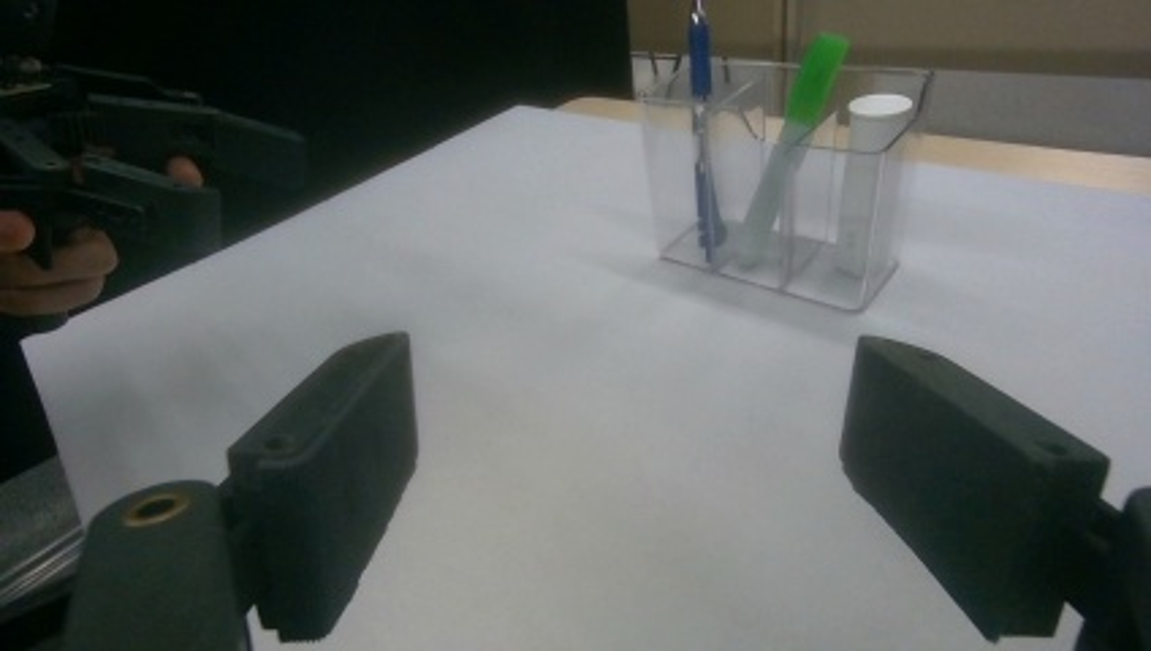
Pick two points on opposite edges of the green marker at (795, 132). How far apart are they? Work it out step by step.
Physical size ≈ 11.7 cm
Edges: (744, 267), (832, 37)
Apparent size = √((832 - 744)² + (267 - 37)²) = 246 px
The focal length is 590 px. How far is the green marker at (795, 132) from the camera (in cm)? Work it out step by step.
Distance from the camera = focal length × physical size / apparent size = 590 × 11.7 / 246 = 28.1 cm
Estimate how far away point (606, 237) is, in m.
0.403
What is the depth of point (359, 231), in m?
0.480
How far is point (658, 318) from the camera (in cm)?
32.4
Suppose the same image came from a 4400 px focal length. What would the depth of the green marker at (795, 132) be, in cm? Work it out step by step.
Distance from the camera = focal length × physical size / apparent size = 4400 × 11.7 / 246 = 209.3 cm
